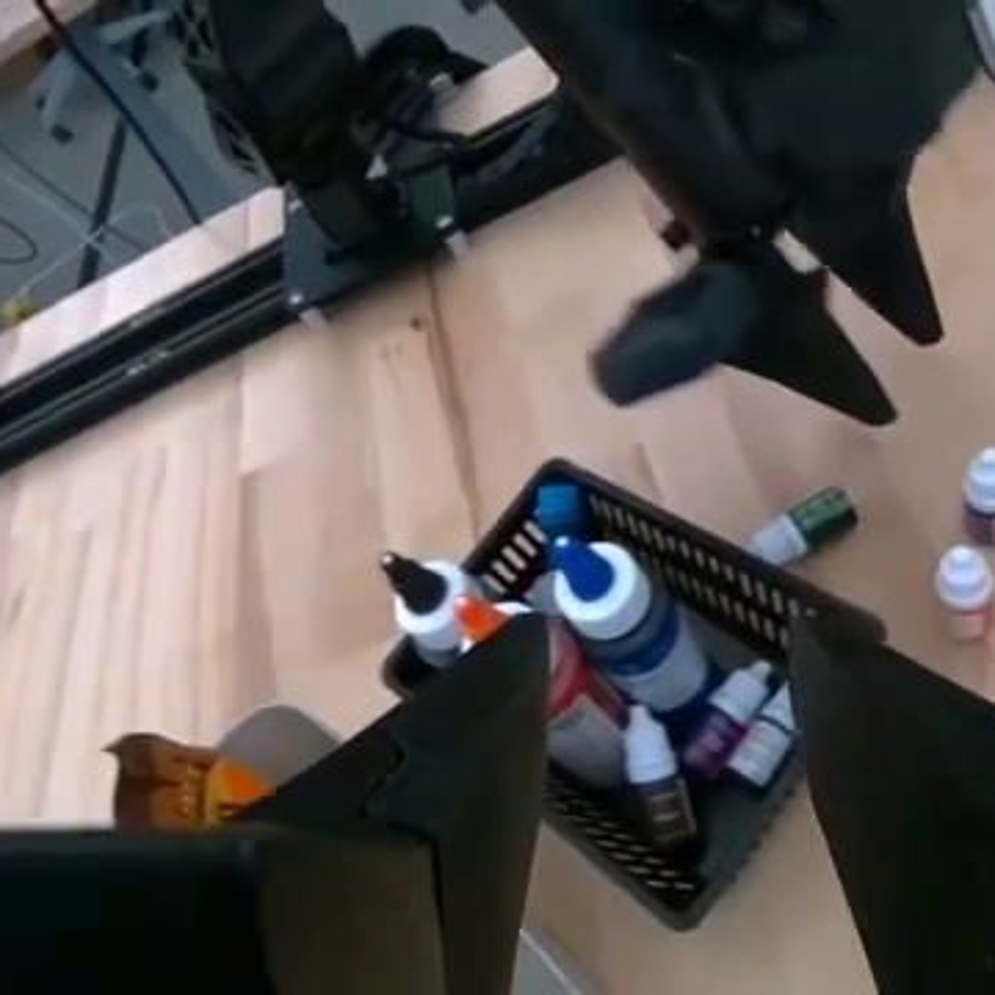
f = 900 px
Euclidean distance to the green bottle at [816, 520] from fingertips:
254 mm
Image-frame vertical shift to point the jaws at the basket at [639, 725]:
Down
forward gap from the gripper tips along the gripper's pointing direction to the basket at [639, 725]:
166 mm
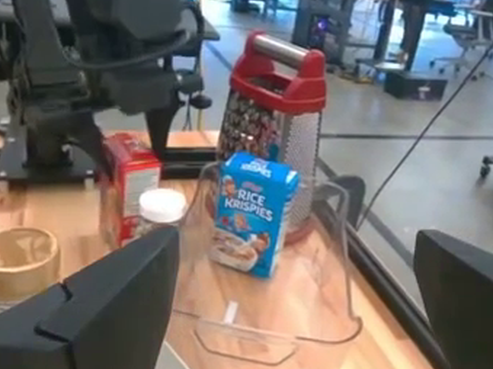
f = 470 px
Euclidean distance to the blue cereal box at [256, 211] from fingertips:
402 mm
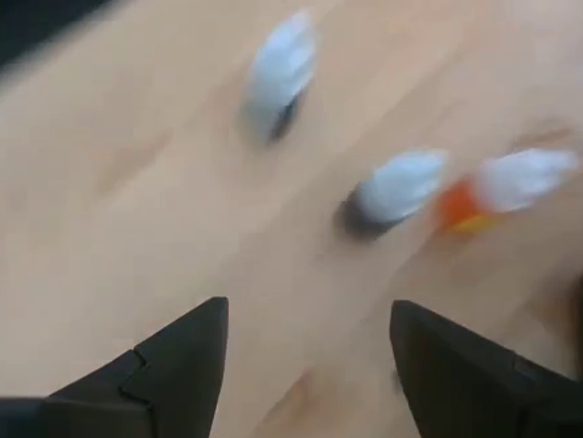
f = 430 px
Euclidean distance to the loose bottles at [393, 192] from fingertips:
41 mm
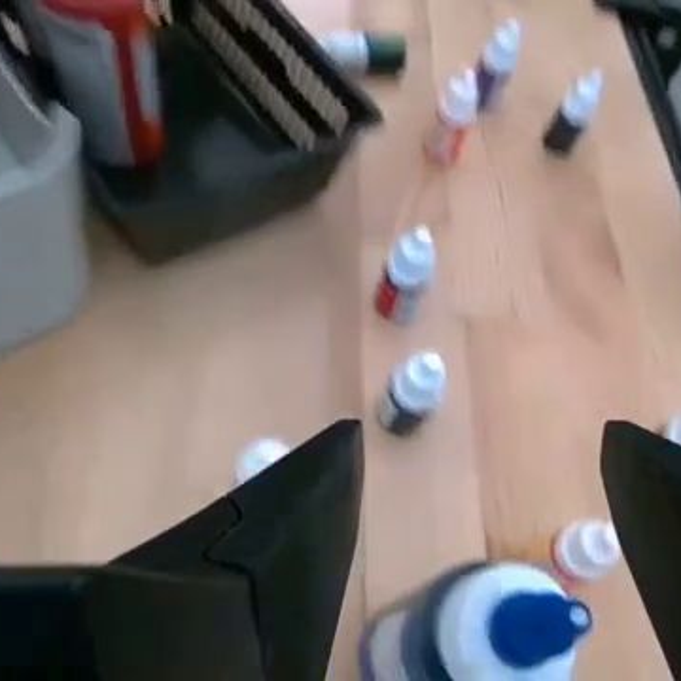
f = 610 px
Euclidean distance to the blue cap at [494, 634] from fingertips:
41 mm
